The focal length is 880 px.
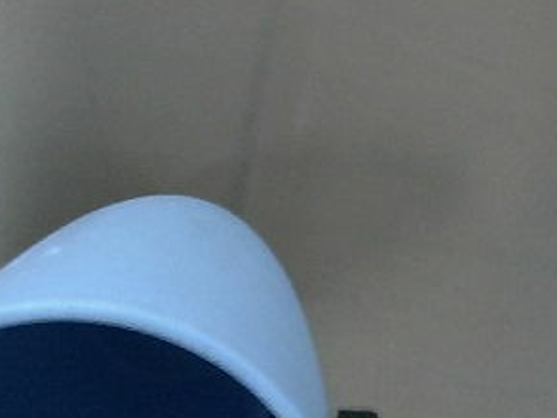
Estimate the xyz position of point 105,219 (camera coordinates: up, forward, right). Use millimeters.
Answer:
(-2, 210, -41)

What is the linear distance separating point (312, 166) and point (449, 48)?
0.169 feet

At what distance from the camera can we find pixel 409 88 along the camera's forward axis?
249 millimetres

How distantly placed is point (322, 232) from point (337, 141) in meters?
0.027

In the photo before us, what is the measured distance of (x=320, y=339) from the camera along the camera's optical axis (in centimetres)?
25.7

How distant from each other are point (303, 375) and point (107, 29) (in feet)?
0.395

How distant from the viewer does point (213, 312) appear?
0.158 metres

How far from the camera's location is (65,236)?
197 millimetres

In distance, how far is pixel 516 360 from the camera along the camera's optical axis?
0.861 ft

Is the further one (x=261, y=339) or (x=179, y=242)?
(x=179, y=242)

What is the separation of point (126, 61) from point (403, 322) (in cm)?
10.9

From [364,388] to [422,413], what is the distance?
0.062 feet

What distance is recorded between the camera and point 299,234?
0.253 m

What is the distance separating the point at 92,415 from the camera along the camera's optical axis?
22.4 cm

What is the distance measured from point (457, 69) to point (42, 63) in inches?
4.61

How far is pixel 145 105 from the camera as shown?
246mm

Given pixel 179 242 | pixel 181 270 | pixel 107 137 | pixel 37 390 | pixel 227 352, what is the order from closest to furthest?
pixel 227 352, pixel 181 270, pixel 179 242, pixel 37 390, pixel 107 137

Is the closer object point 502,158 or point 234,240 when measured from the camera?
point 234,240

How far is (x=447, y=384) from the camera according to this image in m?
0.262

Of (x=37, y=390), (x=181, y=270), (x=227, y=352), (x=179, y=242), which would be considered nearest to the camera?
(x=227, y=352)

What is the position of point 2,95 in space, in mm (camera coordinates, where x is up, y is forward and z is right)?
(32, 243, -77)

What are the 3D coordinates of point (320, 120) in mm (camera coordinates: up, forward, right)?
(25, 249, 12)

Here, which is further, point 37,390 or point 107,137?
point 107,137
